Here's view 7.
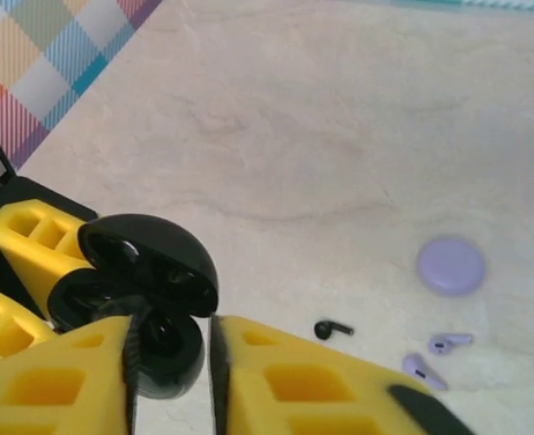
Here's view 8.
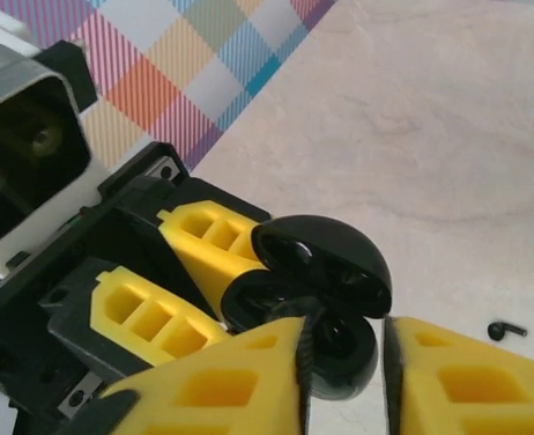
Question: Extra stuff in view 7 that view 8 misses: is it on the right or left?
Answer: Right.

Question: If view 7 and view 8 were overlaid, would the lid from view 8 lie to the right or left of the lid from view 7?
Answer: Right.

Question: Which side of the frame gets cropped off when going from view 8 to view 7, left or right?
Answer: Left.

